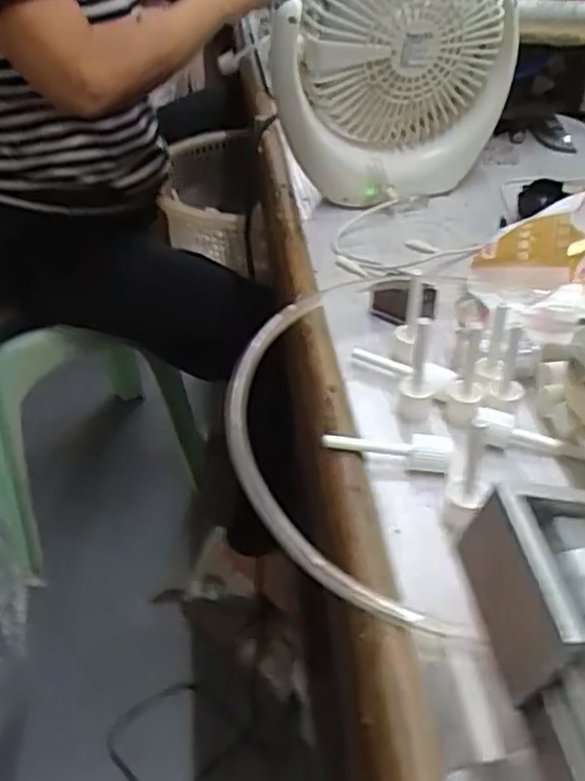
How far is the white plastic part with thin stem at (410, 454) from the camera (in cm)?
37.9
